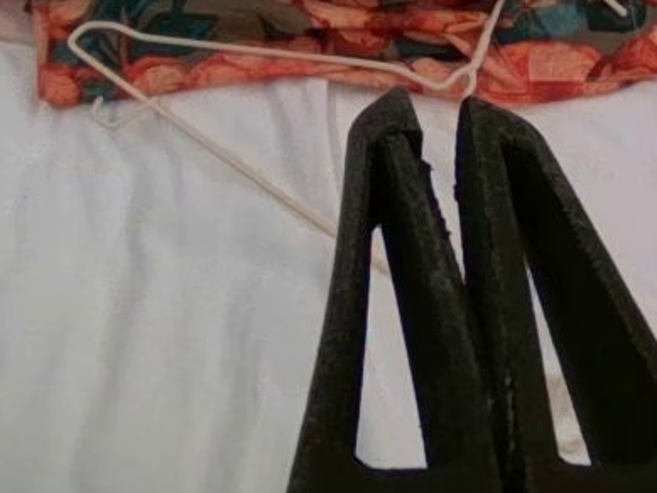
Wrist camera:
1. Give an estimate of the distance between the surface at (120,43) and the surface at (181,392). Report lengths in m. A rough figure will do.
0.21 m.
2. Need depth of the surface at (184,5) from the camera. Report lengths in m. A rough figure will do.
0.62 m.
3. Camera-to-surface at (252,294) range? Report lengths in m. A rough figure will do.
0.58 m.
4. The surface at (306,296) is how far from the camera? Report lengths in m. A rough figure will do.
0.58 m.
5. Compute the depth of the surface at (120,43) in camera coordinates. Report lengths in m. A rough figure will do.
0.63 m.
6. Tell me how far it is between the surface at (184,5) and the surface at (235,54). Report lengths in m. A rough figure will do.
0.04 m.
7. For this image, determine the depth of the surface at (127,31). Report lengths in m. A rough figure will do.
0.63 m.
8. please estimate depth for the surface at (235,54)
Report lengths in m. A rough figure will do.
0.62 m.
